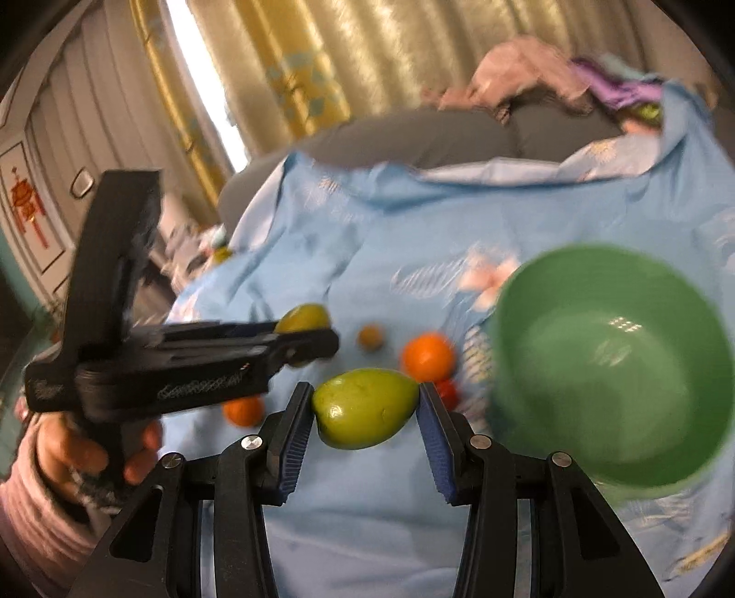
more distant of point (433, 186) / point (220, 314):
point (433, 186)
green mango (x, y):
(364, 406)
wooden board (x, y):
Wooden board not found
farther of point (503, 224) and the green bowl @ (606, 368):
point (503, 224)
